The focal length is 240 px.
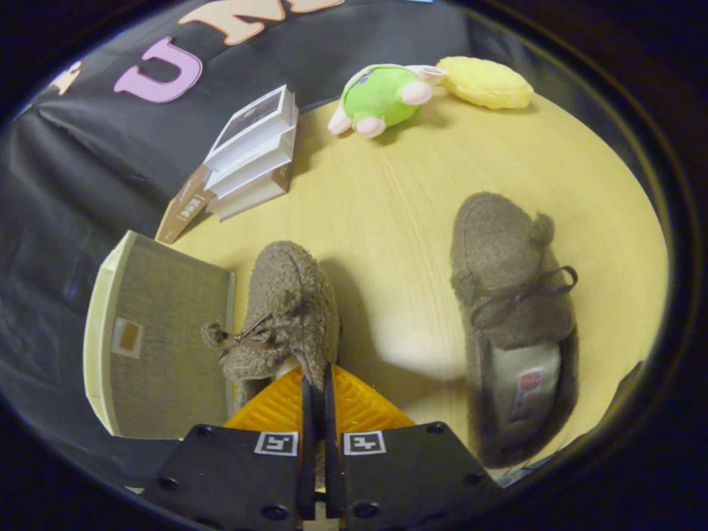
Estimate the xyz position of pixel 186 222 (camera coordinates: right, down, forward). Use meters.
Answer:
(-0.365, -0.116, 0.438)

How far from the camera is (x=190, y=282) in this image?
0.253 m

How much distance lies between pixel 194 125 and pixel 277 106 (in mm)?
565

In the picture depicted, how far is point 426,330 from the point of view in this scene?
207mm

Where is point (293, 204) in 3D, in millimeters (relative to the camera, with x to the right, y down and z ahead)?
(-90, -107, 348)

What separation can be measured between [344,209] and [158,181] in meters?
0.955

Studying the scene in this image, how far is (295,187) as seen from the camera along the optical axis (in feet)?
1.188

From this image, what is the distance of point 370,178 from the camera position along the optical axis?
1.005 feet

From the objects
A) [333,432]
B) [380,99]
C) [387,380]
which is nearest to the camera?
[333,432]

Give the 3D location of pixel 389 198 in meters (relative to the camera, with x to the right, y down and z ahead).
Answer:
(0.044, -0.094, 0.284)

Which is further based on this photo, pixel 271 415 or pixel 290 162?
pixel 290 162

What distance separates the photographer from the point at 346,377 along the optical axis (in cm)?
12.2

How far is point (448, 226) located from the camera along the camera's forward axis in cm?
24.0

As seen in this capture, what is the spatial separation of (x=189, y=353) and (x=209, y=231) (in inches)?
12.15

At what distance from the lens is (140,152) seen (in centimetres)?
55.5

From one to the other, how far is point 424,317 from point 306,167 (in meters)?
0.326

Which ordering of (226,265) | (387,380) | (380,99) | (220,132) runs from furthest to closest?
1. (220,132)
2. (226,265)
3. (380,99)
4. (387,380)

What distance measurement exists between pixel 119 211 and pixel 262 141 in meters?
0.812

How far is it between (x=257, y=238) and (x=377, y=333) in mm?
245

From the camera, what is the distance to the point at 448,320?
7.96 inches

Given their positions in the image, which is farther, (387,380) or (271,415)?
(387,380)

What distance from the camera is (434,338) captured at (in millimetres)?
200

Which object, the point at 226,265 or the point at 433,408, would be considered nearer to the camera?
the point at 433,408
